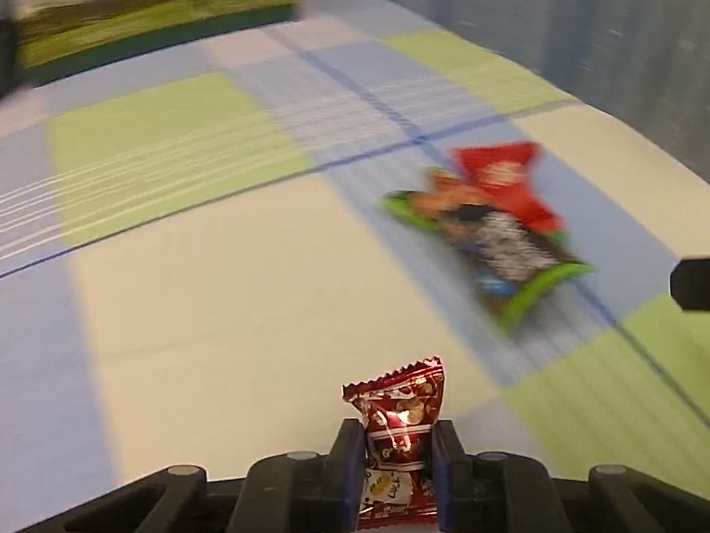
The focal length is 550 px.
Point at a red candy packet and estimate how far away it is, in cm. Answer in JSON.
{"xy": [400, 405], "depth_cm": 15.7}
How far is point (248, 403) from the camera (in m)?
0.20
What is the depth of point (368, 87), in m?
0.39
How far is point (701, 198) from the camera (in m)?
0.33
